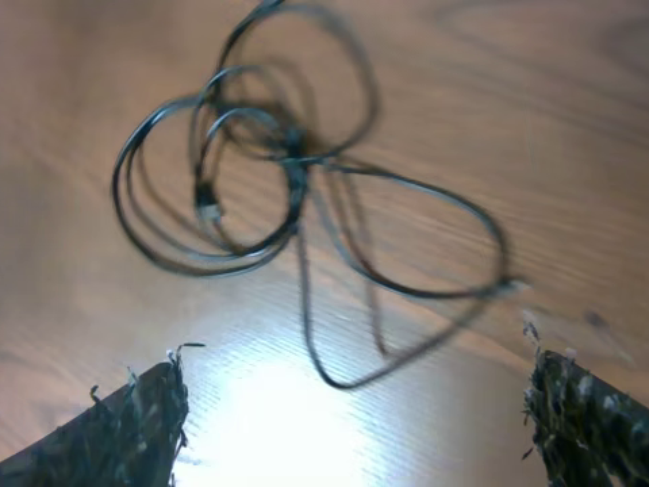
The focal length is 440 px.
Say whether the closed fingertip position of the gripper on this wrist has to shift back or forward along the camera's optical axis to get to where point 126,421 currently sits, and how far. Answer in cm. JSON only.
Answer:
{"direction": "back", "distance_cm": 2.0}

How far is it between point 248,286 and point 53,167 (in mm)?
243

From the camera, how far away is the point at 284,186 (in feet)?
1.253

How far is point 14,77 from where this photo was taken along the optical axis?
1.540 feet

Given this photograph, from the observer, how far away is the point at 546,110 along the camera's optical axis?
327mm

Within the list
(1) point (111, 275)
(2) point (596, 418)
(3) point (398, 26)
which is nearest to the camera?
(2) point (596, 418)

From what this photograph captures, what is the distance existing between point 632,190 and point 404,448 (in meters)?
0.261

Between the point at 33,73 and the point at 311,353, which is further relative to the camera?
the point at 33,73

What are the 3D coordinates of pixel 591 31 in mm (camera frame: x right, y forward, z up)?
(203, 320, 161)

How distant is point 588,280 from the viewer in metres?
0.313

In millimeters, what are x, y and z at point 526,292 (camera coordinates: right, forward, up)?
(153, 325, -37)

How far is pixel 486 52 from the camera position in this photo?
0.341m

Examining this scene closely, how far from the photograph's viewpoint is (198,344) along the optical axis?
1.306 ft

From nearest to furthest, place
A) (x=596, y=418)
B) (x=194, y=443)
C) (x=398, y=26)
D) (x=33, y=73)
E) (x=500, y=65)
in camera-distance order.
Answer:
(x=596, y=418), (x=500, y=65), (x=398, y=26), (x=194, y=443), (x=33, y=73)

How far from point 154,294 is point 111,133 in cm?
16.3

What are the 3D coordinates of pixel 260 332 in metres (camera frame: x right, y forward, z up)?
(-0.055, 0.382, -0.076)

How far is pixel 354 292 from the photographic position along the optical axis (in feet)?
1.185

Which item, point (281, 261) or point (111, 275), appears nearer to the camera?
point (281, 261)

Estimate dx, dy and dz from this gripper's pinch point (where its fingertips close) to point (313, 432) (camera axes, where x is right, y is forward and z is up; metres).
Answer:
(-0.014, 0.271, -0.122)

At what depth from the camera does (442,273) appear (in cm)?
34.3

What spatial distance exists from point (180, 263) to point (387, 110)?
22.8cm

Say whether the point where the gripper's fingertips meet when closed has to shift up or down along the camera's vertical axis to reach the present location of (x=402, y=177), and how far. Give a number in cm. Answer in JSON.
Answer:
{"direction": "up", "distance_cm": 8.8}

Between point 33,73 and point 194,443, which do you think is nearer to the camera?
point 194,443

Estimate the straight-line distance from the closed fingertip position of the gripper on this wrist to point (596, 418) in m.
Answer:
0.048

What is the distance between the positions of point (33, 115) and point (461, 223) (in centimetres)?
43.9

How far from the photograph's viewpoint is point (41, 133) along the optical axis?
45.6 centimetres
